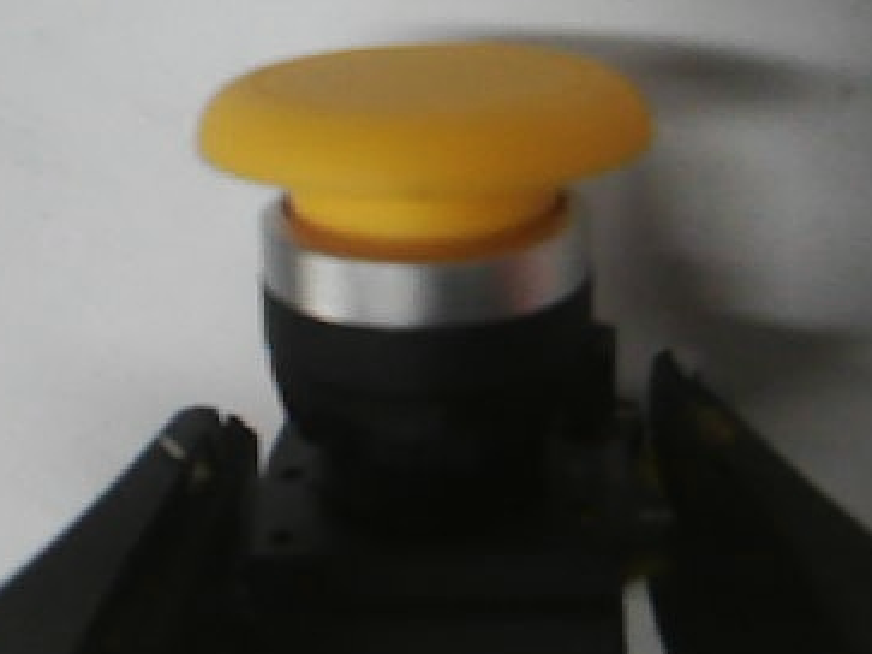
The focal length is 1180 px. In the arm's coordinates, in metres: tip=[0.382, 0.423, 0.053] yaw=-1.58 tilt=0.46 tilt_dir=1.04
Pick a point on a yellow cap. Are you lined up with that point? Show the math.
Yellow cap: at (404, 147)
Spot straight below the gripper: (450, 487)
Offset right in the picture ~ 0.005 m (as if seen from straight overhead; perspective puts the point's pixel left of the landing spot)
Offset up in the picture ~ 0.036 m
Picture right, in the arm's axes = (cos(yaw), sin(yaw)) = (cos(-1.58), sin(-1.58)) = (-0.009, -1.000)
Picture up, in the arm's axes = (-sin(yaw), cos(yaw)) = (1.000, -0.009)
Move = offset right * picture right + offset up * picture up = 0.005 * (-0.009, -1.000) + 0.036 * (1.000, -0.009) = (0.036, -0.005) m
New position = tip + move = (0.382, 0.423) + (0.036, -0.005) = (0.418, 0.418) m
Length of the move = sqrt(0.036**2 + (-0.005)**2) = 0.036 m
Lined up (within 0.02 m)? 0.036 >= 0.02, so no
